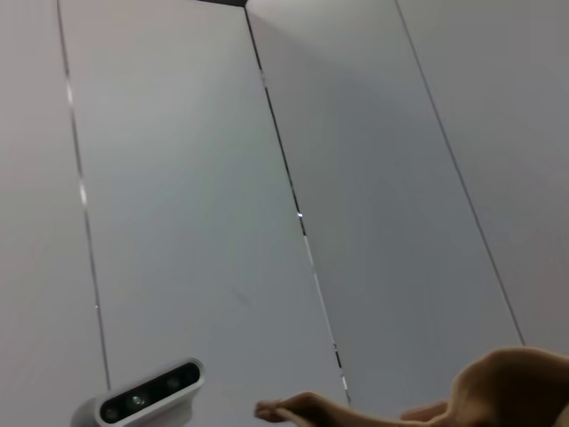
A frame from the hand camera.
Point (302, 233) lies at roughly 108.6 centimeters from the camera.
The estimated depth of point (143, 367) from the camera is 84.8 centimeters.
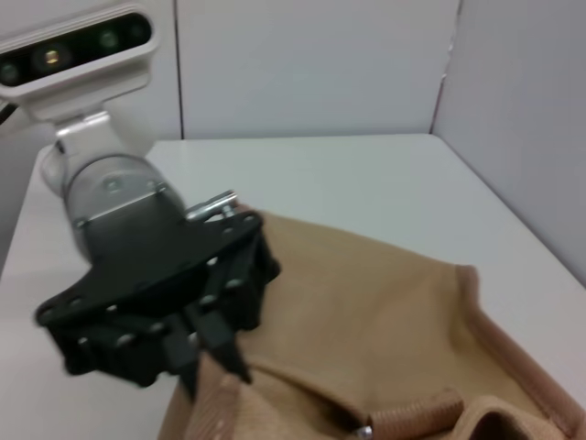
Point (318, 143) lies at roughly 84.9 centimeters from the camera.
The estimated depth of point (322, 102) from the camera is 84.9 centimeters.
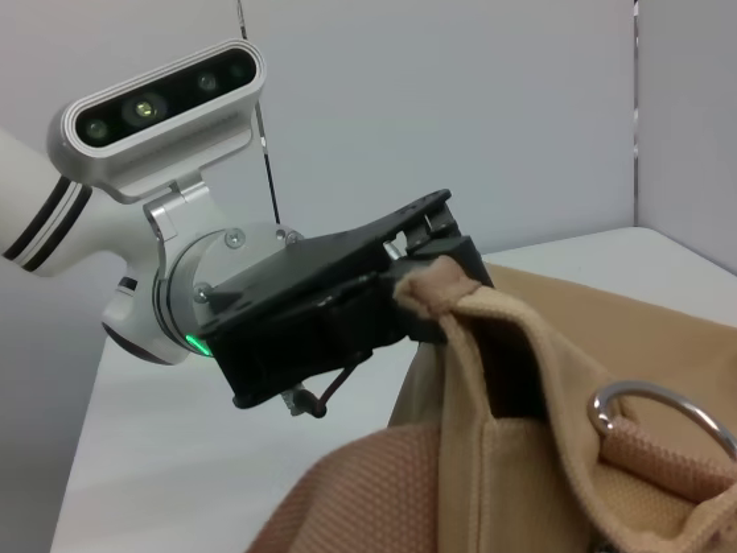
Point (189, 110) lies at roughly 33.8 centimeters from the camera.
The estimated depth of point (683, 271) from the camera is 79.1 centimeters.
